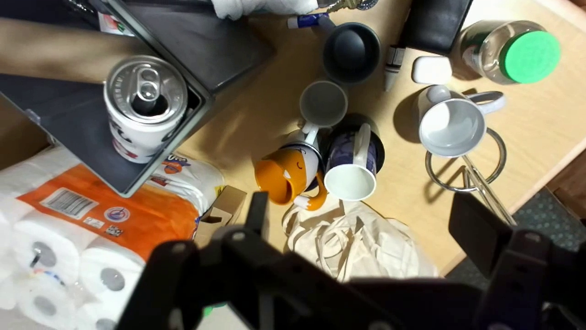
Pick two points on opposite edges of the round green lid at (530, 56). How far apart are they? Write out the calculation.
True size ~ 5.8 cm
Edges: (522, 34), (539, 80)
Size in the image = sqrt((539 - 522)**2 + (80 - 34)**2) = 49 px
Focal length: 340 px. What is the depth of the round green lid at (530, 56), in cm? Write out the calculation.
Depth = focal length * true size / size in the image = 340 * 5.8 / 49 = 40.2 cm
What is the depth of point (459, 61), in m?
0.551
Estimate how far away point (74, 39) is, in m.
0.258
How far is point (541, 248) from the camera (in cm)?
10.8
